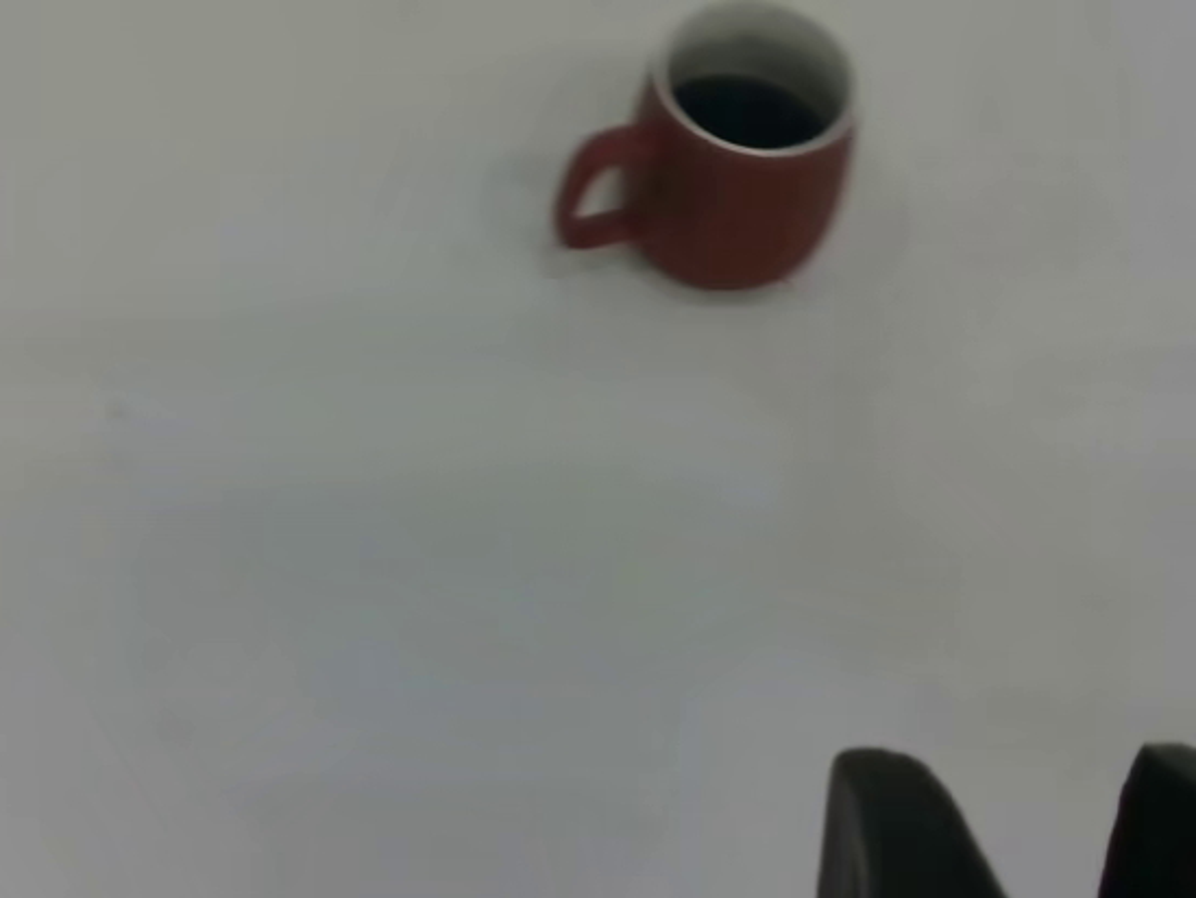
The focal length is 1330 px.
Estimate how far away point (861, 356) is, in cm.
56.2
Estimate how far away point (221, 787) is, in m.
0.486
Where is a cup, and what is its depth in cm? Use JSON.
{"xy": [737, 151], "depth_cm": 49.5}
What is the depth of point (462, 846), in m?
0.478
